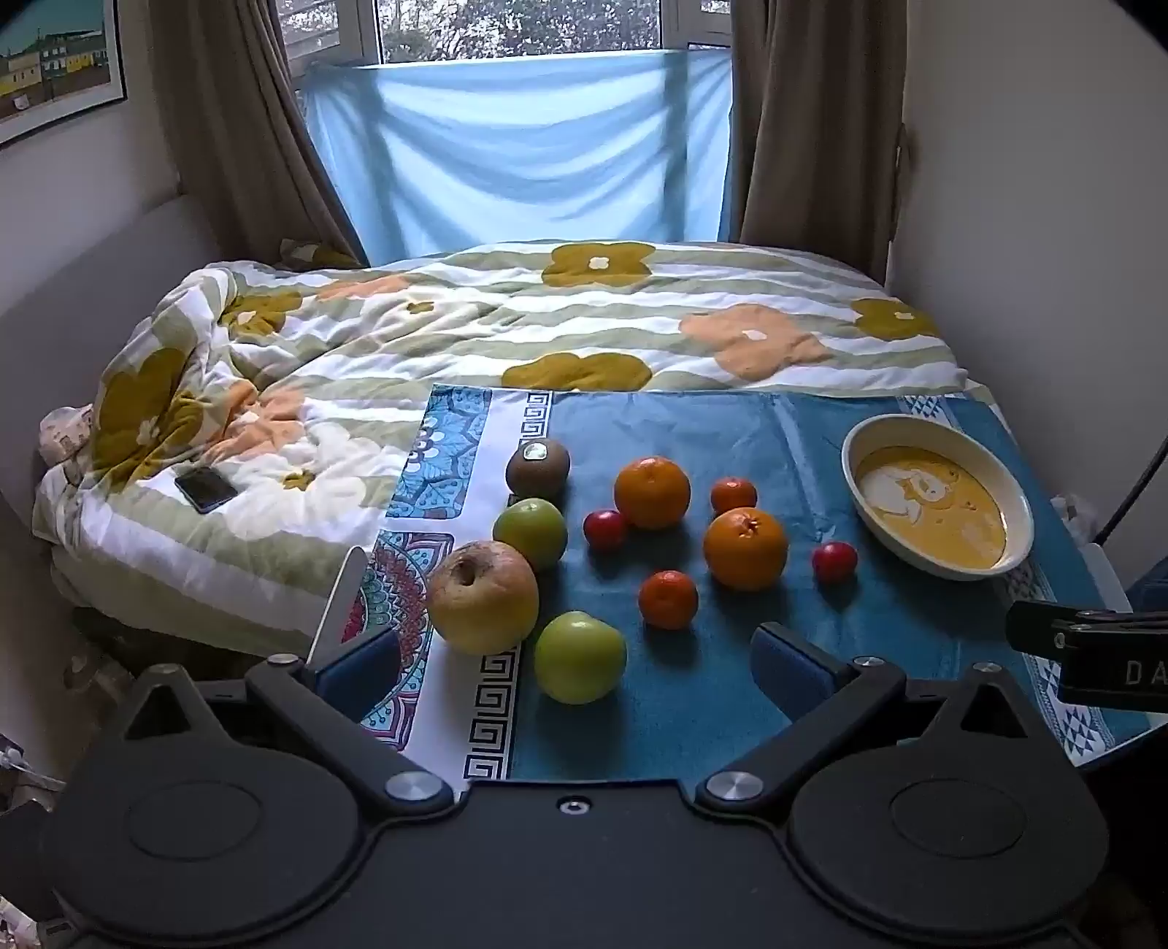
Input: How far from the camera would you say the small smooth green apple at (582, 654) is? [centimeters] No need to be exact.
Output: That's 31cm.
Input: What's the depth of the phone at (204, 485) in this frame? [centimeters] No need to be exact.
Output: Roughly 78cm.
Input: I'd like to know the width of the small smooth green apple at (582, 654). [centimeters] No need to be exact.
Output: I'd put it at 5cm.
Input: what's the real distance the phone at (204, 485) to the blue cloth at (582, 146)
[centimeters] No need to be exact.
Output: Somewhere around 140cm.
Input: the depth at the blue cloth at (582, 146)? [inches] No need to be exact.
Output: The camera is 55in from the blue cloth at (582, 146).
